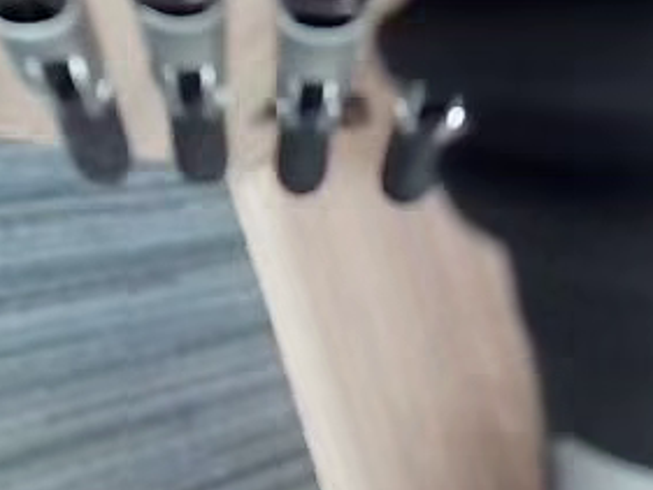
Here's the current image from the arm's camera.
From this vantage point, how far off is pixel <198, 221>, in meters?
Estimated at 0.69 m.

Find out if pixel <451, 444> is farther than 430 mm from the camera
Yes.

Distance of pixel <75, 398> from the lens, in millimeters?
I'd say 575 mm.

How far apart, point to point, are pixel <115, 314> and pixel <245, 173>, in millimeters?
I'd say 185 mm.

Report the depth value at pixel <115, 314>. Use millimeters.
618 mm, roughly.

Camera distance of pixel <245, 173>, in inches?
27 in, roughly.

